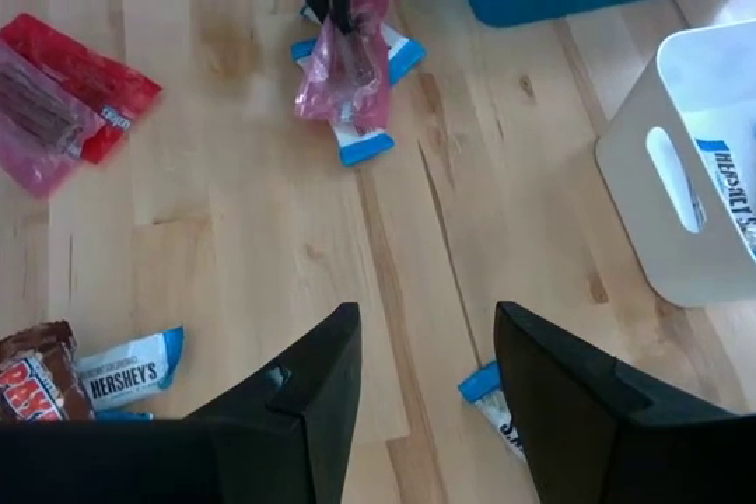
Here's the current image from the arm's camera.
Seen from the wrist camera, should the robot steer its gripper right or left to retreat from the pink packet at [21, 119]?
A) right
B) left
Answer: A)
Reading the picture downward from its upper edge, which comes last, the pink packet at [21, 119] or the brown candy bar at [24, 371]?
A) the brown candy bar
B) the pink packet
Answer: A)
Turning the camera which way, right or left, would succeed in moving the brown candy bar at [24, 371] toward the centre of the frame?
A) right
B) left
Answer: B)
